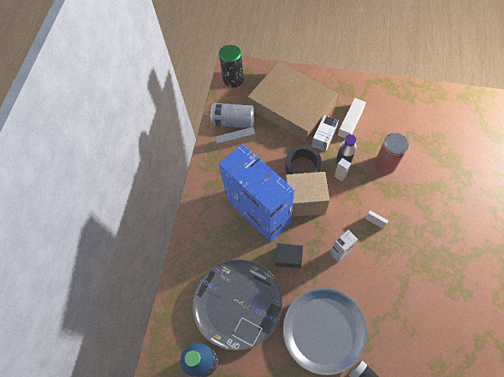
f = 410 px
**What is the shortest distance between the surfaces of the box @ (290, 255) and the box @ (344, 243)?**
0.074 m

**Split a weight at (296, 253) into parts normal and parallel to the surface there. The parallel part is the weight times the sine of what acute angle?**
0°

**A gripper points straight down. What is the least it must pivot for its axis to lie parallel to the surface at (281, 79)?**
90°

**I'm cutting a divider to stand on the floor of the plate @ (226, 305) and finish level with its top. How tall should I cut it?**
0.021 m

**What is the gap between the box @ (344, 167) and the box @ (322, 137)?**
0.073 m

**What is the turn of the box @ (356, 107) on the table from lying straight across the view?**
63°

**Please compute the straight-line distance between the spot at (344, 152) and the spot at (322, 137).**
0.100 m

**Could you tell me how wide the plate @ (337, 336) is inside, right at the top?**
0.201 m

